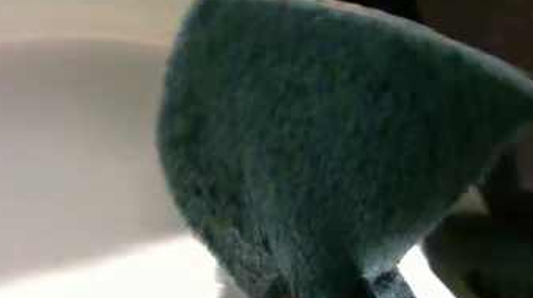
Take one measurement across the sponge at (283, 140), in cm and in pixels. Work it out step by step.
Physical size ≈ 5.0 cm
Endpoints: (170, 55), (417, 241)
Size in the image = √((417 - 170)² + (241 - 55)²) = 309 px
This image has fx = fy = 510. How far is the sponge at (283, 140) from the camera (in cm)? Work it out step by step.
Distance = focal length · physical size / size in the image = 510 · 5.0 / 309 = 8.3 cm
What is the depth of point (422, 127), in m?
0.080
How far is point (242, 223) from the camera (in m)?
0.082
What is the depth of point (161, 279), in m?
0.106
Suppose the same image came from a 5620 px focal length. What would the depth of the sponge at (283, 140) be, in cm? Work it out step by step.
Distance = focal length · physical size / size in the image = 5620 · 5.0 / 309 = 90.9 cm
